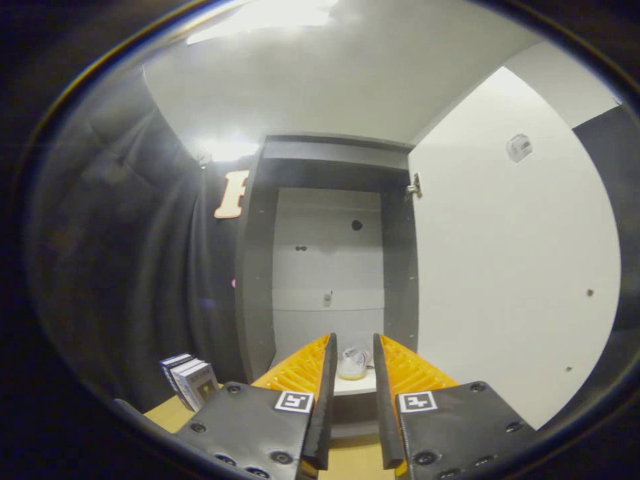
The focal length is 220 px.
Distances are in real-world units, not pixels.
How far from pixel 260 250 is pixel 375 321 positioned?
41.3 cm

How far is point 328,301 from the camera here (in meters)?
0.62

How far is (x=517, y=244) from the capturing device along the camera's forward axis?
181 millimetres

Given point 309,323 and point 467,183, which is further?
point 309,323

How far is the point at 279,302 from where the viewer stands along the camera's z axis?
61.4 centimetres

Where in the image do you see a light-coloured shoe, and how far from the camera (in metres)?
(353,363), 0.488 metres

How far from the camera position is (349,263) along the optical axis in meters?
0.66

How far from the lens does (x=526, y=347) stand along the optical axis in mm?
135

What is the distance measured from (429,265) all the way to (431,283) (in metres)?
0.04

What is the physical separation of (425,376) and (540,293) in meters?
0.20

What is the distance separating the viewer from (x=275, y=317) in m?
0.60

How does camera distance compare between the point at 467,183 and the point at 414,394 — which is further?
the point at 467,183

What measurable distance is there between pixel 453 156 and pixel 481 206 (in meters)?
0.13

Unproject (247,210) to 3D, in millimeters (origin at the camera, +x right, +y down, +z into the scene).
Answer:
(-138, -63, 391)

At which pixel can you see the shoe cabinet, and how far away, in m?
[329,266], 0.650 m

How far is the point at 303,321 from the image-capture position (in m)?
0.60

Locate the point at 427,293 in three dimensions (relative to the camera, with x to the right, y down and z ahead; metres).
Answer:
(0.208, 0.122, 0.380)

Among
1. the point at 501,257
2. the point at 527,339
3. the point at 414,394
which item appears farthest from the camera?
the point at 501,257

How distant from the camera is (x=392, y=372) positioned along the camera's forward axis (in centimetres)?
8.5
